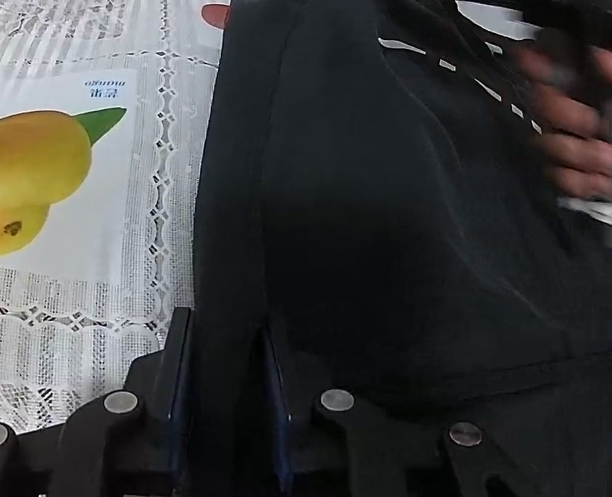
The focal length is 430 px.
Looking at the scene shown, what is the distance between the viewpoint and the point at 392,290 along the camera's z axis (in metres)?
0.150

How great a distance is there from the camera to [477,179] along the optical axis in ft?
0.680

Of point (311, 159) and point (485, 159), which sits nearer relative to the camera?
point (311, 159)

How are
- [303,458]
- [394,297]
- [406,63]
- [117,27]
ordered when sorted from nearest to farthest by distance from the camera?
[303,458] → [394,297] → [117,27] → [406,63]

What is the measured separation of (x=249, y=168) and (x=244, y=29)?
3.66 inches

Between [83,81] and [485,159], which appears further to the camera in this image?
[485,159]

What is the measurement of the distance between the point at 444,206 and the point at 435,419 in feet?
0.291

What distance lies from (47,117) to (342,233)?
122 mm

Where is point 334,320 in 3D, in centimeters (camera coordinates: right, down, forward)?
(1.0, 2.3, 13.7)

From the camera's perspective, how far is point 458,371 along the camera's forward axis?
0.492 feet

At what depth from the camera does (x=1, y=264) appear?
0.348 ft

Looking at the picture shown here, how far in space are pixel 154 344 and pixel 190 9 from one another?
0.190 meters

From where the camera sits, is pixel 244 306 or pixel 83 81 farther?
pixel 83 81

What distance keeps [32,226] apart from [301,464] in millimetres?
109

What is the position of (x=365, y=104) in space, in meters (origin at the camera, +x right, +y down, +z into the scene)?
(0.028, -0.064, 0.183)

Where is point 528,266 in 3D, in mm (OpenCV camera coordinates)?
(116, 12, 198)

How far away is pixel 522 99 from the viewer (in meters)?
0.307

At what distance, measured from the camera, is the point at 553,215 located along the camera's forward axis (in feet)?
0.772

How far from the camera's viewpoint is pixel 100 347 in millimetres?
111

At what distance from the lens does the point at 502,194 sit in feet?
0.702

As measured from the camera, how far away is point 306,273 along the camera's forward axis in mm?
138

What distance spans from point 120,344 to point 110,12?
17.6 centimetres

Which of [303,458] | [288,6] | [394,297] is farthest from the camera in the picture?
[288,6]
